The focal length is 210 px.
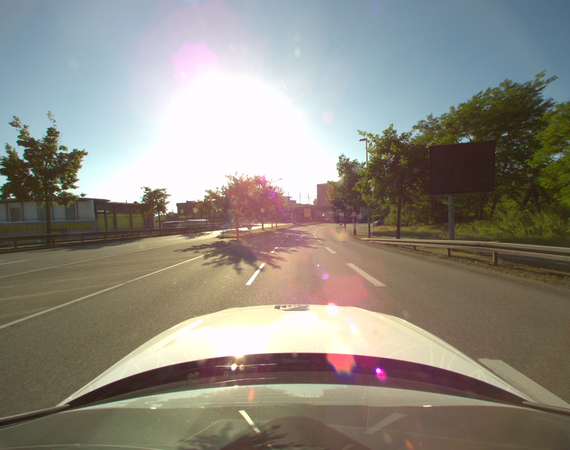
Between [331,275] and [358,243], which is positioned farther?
[358,243]

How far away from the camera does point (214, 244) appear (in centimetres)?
1582

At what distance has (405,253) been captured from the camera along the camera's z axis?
34.0 ft

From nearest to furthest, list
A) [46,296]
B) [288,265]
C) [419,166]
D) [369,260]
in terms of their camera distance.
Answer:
[46,296] → [288,265] → [369,260] → [419,166]

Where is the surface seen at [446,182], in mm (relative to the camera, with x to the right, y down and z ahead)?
(6841, -1752, 9238)

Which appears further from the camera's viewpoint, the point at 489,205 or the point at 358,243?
the point at 489,205

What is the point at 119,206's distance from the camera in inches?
1476

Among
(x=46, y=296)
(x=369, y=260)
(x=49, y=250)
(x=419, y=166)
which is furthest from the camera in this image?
(x=49, y=250)

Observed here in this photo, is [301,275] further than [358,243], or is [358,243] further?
[358,243]

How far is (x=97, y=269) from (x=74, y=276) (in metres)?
1.00

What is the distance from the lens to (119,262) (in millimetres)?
8643

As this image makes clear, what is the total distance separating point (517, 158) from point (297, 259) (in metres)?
23.3

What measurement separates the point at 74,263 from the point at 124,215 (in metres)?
36.7

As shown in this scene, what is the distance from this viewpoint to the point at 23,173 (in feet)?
43.8

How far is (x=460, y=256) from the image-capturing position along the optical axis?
8.30m

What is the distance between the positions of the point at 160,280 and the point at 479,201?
31.2 metres

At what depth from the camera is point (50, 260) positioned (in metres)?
9.30

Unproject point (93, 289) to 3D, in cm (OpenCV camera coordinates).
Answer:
(-460, 154, 502)

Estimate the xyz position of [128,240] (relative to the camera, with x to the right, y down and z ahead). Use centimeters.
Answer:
(-1497, 154, 1991)

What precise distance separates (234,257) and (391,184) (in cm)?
1093

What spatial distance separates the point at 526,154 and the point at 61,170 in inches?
1420

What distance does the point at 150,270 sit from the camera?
7.14 meters

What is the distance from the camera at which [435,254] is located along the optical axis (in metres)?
8.92
